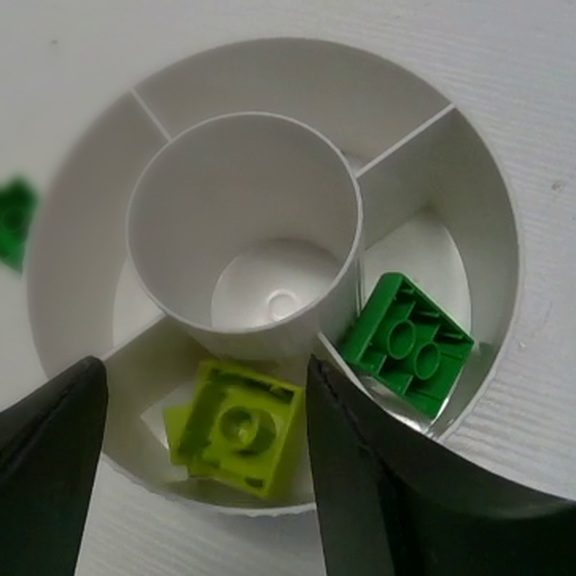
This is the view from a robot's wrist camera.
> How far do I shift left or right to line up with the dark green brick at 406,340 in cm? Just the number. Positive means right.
+6.3
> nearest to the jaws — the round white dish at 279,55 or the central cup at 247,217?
central cup
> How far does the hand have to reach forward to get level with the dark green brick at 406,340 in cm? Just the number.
3.7
